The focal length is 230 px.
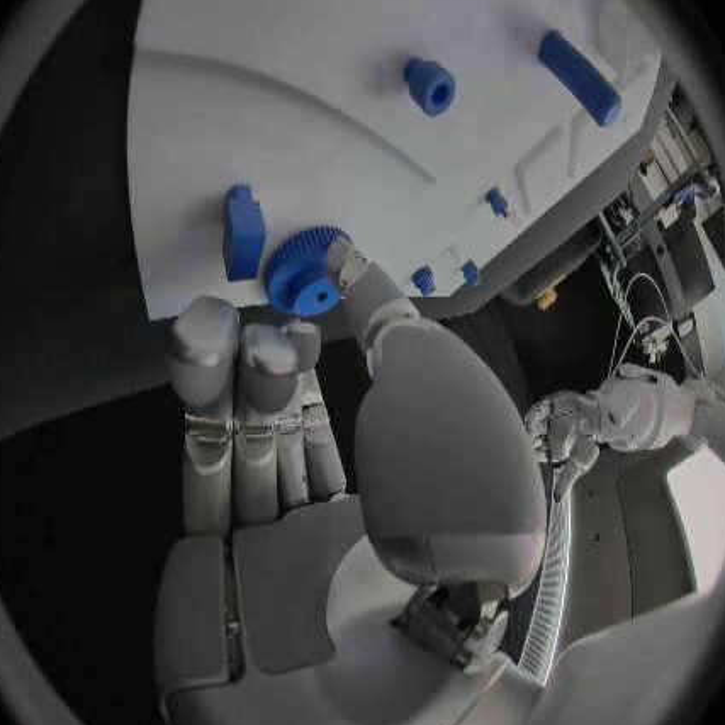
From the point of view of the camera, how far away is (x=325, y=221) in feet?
0.385

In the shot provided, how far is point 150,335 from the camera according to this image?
11.8 centimetres

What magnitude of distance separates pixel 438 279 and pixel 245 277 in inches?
9.72

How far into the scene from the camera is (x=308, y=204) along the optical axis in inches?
4.02

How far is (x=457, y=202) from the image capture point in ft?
0.496

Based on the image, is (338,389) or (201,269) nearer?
(201,269)

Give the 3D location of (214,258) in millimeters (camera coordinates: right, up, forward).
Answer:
(-75, 43, 98)

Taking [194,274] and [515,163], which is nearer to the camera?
[194,274]

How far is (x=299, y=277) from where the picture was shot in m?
0.123

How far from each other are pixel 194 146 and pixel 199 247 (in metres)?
0.044

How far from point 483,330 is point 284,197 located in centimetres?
194.1

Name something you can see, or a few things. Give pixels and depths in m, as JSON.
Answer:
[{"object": "blue gear", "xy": [304, 272], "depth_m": 0.122}]

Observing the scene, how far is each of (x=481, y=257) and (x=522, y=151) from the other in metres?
0.164

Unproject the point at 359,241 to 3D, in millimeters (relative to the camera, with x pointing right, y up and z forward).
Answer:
(-2, 65, 146)

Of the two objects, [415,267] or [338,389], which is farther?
[338,389]

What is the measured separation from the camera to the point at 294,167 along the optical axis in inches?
3.19

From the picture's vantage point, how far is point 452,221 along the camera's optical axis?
171mm

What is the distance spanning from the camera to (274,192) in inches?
3.42
